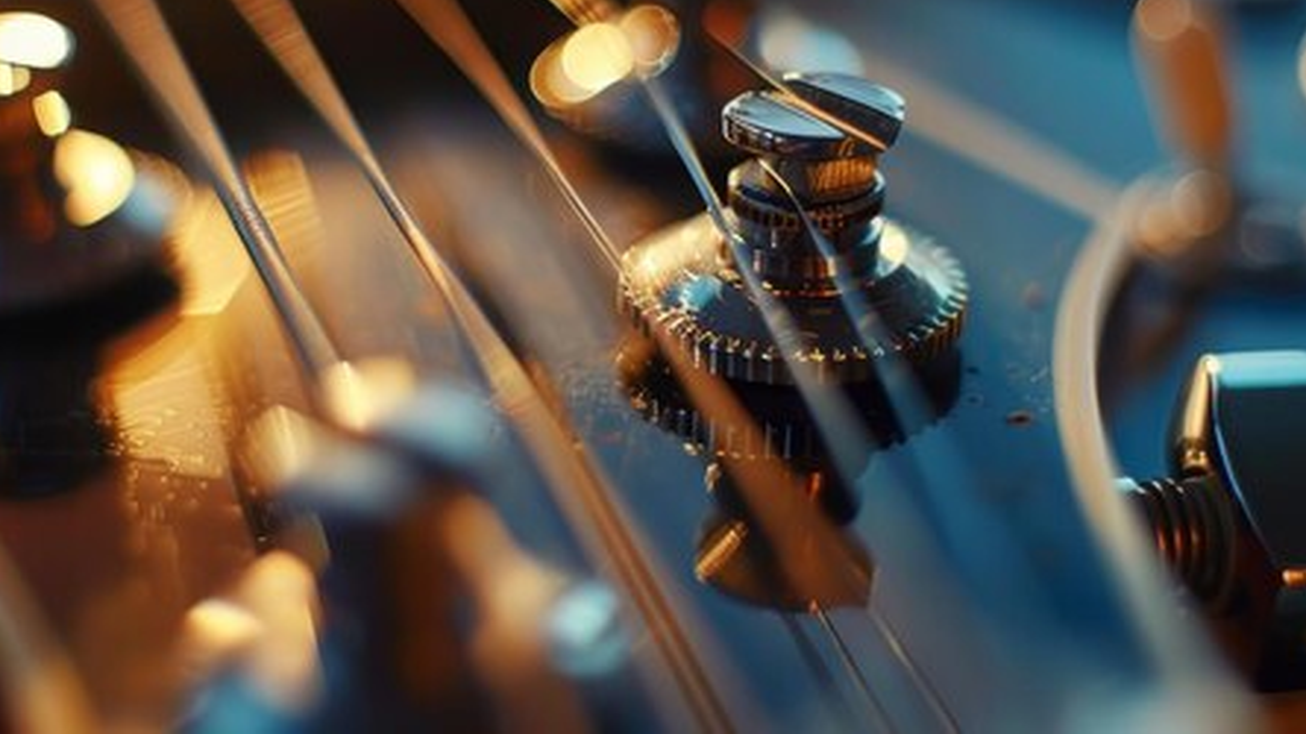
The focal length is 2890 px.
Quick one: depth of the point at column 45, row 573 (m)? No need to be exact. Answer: The depth is 0.12 m.
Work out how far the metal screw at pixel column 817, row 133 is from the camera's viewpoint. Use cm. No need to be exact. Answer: The camera is 13 cm from the metal screw at pixel column 817, row 133.
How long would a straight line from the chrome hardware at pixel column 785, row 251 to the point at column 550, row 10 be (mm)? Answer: Straight line: 49 mm.
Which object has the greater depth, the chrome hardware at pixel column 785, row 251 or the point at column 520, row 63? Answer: The point at column 520, row 63.
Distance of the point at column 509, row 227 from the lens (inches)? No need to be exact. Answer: It's 6 in away.
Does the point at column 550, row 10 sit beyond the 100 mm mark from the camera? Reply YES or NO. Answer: YES.
